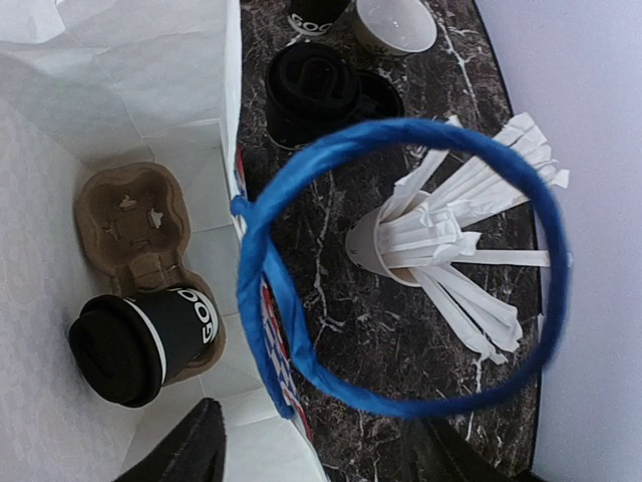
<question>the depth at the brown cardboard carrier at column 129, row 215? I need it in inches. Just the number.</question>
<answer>12.9</answer>
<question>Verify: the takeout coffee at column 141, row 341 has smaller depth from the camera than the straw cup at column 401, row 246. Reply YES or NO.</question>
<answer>YES</answer>
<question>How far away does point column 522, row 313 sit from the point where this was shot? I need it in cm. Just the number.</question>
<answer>47.2</answer>
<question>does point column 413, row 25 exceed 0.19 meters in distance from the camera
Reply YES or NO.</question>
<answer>YES</answer>
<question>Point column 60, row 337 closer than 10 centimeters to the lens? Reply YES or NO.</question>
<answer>NO</answer>
